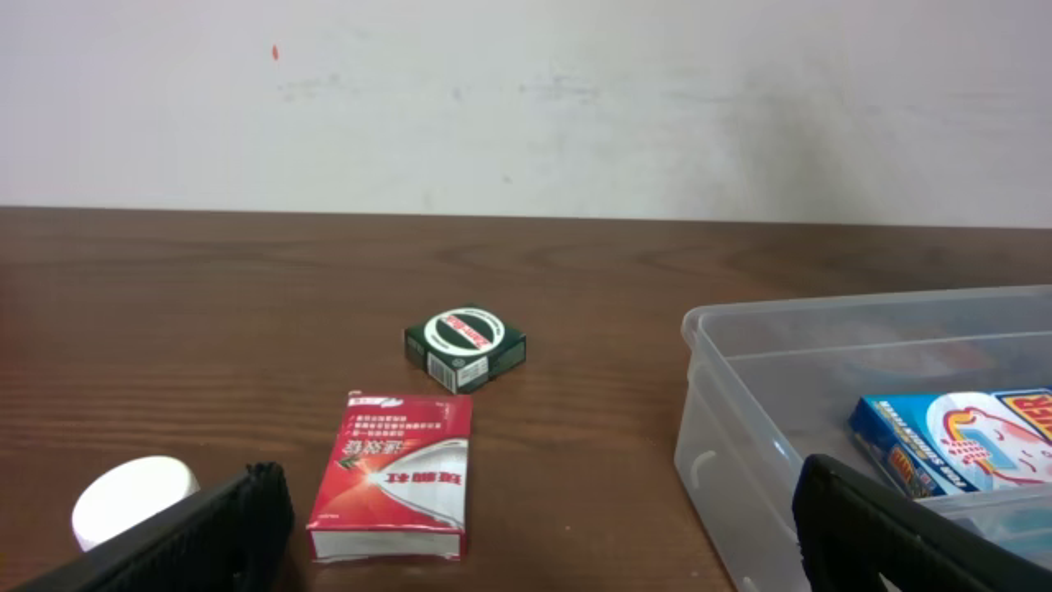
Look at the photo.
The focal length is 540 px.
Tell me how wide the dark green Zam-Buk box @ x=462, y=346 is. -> 6.7 cm
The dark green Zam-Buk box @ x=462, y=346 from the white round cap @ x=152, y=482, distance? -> 21.2 cm
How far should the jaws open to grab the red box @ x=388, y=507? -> 6.9 cm
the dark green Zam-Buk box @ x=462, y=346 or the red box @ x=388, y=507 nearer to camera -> the red box
